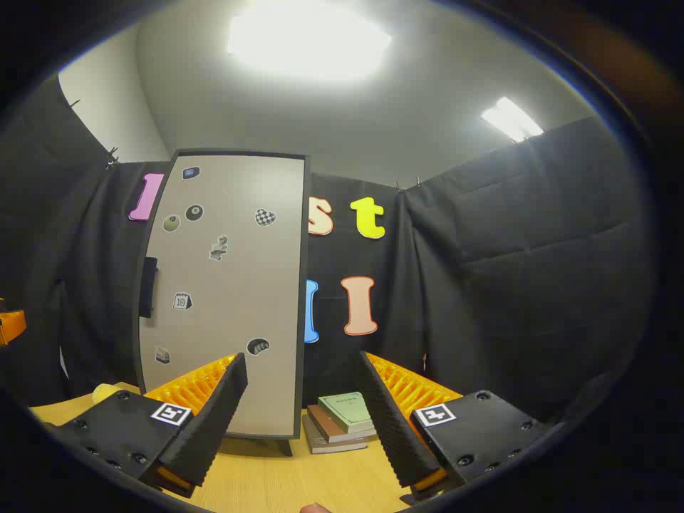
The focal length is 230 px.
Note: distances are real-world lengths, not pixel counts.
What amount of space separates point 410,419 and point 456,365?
844 millimetres

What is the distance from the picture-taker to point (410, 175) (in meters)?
2.834

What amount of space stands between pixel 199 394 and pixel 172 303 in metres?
0.401

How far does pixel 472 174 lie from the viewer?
0.879m

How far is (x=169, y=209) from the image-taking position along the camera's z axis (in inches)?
16.29

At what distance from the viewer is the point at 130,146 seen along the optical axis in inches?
52.40

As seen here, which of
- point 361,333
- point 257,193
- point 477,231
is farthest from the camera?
point 361,333

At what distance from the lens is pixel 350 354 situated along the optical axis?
101.3cm

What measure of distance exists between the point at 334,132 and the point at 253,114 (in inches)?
34.90

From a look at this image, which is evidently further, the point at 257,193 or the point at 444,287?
the point at 444,287

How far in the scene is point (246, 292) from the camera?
0.415 m

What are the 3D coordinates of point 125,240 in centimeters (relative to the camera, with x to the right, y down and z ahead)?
(-99.6, -9.7, 70.5)

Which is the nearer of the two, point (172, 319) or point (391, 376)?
point (391, 376)

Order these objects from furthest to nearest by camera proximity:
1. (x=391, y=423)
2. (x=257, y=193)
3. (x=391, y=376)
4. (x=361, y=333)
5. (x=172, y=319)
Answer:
(x=361, y=333) → (x=257, y=193) → (x=172, y=319) → (x=391, y=376) → (x=391, y=423)

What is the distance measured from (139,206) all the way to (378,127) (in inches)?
89.68

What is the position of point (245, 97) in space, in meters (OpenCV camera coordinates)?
(-0.815, -1.737, 1.514)

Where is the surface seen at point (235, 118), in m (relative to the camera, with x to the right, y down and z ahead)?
(-1.015, -1.644, 1.761)

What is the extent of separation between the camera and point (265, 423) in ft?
1.127

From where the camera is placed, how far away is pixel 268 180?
49.7cm

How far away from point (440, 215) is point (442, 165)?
7.119 feet

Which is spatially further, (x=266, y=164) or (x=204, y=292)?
(x=266, y=164)

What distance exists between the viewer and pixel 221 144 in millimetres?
2103

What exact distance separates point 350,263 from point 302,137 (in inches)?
74.64
